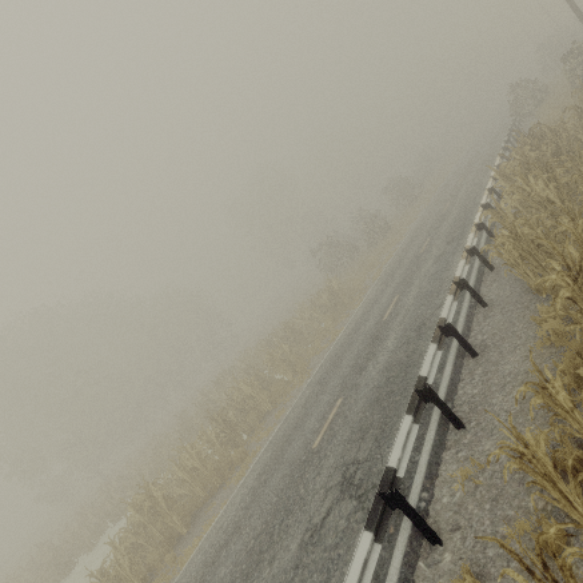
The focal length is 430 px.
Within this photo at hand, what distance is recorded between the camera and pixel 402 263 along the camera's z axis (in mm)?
20781

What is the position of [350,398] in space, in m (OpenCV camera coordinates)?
(1.52, 2.69, 11.46)

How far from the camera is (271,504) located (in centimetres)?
988

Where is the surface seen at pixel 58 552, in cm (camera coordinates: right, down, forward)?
(-1177, 1298, 2302)

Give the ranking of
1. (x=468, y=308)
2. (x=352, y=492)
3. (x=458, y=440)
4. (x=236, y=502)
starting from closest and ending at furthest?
(x=458, y=440) < (x=352, y=492) < (x=468, y=308) < (x=236, y=502)

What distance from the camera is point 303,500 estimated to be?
8.90m

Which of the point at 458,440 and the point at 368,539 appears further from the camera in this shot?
the point at 458,440

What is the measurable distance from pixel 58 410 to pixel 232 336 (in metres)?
22.3

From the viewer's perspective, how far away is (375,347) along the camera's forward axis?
1327 centimetres

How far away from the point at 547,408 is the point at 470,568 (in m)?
2.22

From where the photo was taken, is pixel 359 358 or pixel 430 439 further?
pixel 359 358

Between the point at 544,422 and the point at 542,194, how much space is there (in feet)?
21.0

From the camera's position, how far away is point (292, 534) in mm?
8206

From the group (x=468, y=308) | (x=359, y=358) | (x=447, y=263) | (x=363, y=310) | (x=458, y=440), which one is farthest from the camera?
(x=363, y=310)

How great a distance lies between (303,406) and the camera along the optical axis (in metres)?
14.2

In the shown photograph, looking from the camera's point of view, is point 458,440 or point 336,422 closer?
point 458,440

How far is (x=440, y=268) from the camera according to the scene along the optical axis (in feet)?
49.3
